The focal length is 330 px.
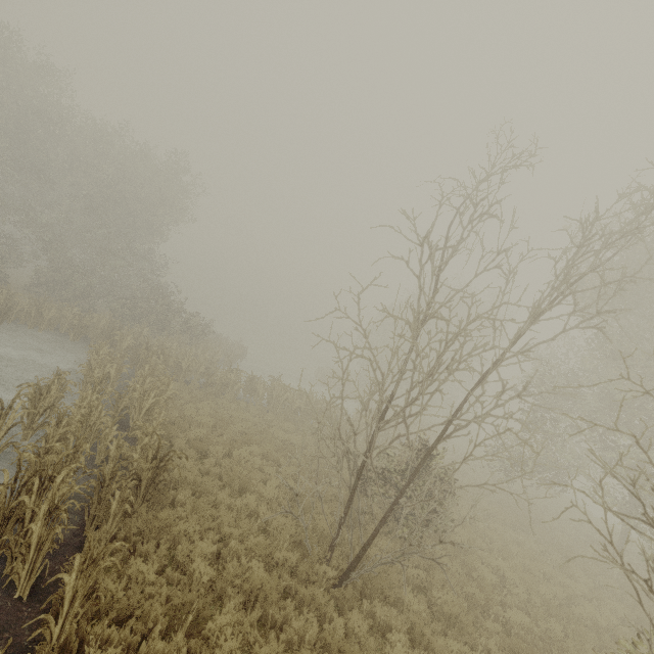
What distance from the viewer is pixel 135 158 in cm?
2825

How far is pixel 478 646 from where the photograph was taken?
7113 mm

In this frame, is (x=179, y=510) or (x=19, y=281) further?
(x=19, y=281)

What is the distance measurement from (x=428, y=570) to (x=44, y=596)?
8500 millimetres

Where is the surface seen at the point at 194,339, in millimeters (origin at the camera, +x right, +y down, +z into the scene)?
(-10528, 1016, 26016)

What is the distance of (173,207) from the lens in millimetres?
30484

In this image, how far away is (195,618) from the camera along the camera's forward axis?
5.48m

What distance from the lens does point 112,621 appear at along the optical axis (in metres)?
4.95

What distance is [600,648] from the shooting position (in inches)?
336

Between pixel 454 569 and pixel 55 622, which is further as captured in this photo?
pixel 454 569

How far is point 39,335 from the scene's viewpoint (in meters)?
17.4

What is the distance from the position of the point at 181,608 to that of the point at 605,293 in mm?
11725

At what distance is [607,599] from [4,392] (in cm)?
2060

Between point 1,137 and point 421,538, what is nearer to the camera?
point 421,538

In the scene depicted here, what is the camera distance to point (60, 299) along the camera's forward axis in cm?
2488

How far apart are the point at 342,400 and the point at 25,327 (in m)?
19.4

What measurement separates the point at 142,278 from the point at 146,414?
69.8ft

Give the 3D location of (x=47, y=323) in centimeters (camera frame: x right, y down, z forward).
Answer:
(-1553, -20, 1817)

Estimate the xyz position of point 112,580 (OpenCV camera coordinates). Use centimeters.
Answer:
(-360, 427, 550)

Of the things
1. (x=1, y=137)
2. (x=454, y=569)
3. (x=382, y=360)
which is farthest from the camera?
(x=382, y=360)

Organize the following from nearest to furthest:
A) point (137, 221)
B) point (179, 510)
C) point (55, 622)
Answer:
1. point (55, 622)
2. point (179, 510)
3. point (137, 221)

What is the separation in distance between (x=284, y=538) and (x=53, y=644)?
433 centimetres
